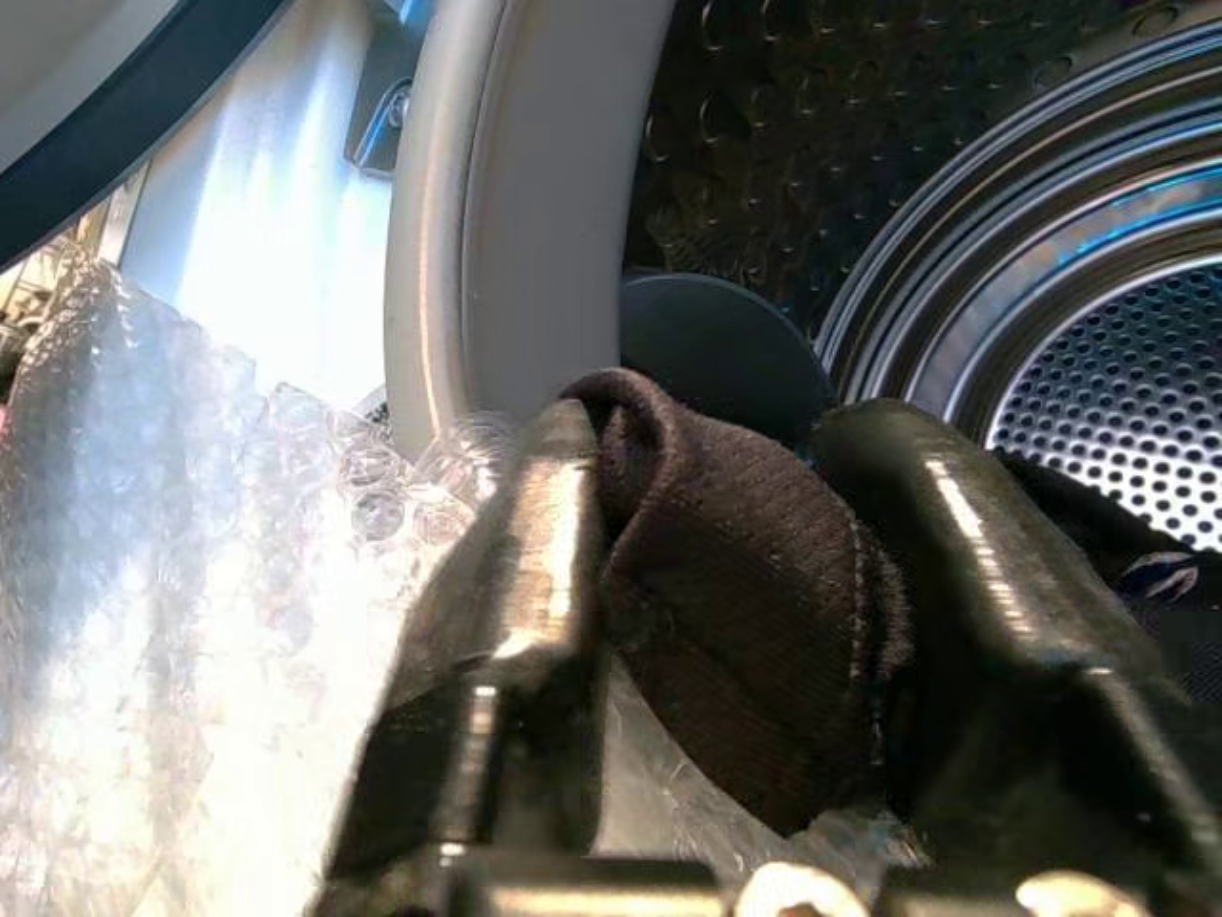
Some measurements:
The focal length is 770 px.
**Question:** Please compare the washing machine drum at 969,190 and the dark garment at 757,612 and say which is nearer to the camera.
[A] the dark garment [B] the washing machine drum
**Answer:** A

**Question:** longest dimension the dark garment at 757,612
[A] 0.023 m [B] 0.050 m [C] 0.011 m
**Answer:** B

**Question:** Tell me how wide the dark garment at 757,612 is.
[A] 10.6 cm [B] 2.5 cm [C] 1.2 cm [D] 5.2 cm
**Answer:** B

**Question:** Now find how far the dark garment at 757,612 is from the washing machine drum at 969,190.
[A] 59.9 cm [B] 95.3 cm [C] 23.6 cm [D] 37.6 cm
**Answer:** A

